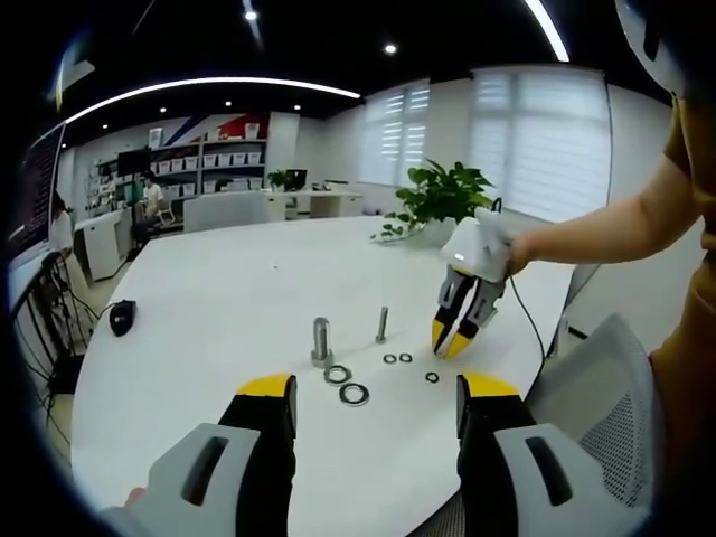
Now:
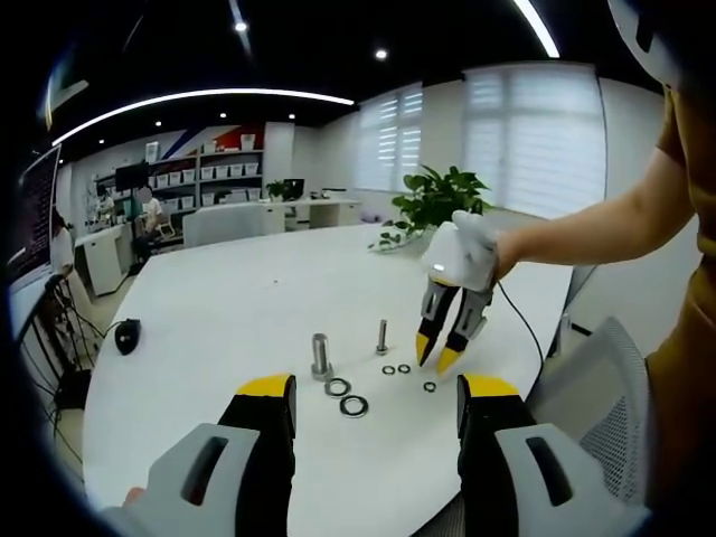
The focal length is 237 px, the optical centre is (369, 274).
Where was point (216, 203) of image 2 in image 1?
[217, 190]
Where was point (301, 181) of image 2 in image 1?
[303, 172]
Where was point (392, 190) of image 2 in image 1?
[394, 185]
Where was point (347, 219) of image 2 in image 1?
[348, 211]
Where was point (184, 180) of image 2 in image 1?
[186, 167]
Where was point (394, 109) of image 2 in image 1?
[400, 104]
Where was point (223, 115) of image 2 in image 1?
[228, 104]
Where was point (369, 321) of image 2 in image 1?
[370, 309]
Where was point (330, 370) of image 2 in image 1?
[330, 357]
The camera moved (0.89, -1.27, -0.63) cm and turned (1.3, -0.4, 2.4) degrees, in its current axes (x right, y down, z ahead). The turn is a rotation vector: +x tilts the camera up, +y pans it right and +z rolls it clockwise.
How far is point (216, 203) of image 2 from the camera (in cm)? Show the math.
In image 1: (217, 190)
Lens distortion: too large to triangulate
Depth ≈ 358.7 cm
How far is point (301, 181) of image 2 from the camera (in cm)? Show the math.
In image 1: (303, 172)
Lens distortion: too large to triangulate
Depth ≈ 310.7 cm
